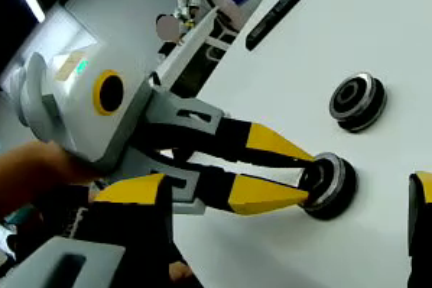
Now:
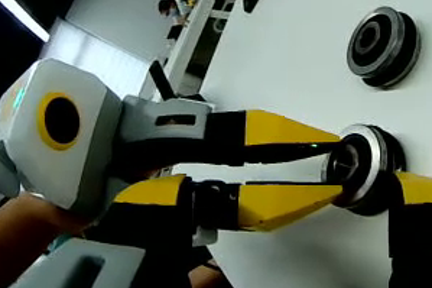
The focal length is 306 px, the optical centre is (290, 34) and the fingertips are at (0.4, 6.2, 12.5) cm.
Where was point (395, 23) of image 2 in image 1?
[369, 86]
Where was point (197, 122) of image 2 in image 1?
[212, 121]
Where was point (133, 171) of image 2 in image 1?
[149, 146]
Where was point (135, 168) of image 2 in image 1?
[151, 144]
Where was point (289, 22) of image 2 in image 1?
[286, 67]
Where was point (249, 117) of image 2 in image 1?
[253, 128]
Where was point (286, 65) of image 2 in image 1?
[277, 102]
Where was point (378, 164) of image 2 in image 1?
[336, 183]
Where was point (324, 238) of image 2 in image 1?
[280, 234]
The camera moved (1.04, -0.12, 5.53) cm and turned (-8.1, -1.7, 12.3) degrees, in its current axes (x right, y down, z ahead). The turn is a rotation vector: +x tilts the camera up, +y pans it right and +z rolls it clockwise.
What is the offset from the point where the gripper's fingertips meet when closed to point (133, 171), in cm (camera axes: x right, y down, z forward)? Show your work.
Same point in image 1: (149, 146)
Lens distortion: too large to triangulate
Depth by eye ≈ 14.7 cm
Right of the camera ≈ -9.0 cm
Down from the camera ≈ 7.9 cm
From the fingertips = (right, down, depth) - fingertips = (-9.0, 7.9, 14.7) - (0.4, 6.2, 12.5) = (-9.4, 1.7, 2.2) cm
Is that point where the fingertips would close? no
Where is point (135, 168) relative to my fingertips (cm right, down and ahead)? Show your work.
Same point in image 1: (151, 144)
Lens distortion: too large to triangulate
Depth by eye ≈ 14.8 cm
Right of the camera ≈ -9.0 cm
Down from the camera ≈ 7.7 cm
From the fingertips = (right, down, depth) - fingertips = (-9.0, 7.7, 14.8) - (0.4, 6.2, 12.5) = (-9.4, 1.5, 2.3) cm
Is that point where the fingertips would close? no
